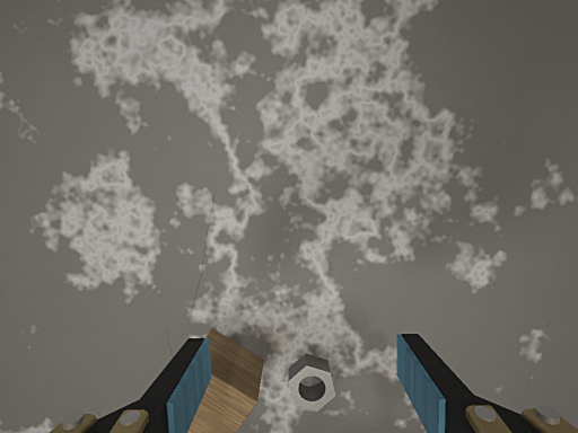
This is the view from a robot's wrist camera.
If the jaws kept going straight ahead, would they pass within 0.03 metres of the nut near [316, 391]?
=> No
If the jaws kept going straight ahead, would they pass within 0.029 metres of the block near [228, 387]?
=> No
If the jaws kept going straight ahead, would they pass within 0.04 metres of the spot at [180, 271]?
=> No
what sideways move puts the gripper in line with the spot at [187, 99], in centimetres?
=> Left 6.6 centimetres
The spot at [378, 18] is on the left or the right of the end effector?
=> Right
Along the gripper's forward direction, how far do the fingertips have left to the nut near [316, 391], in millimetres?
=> ~59 millimetres
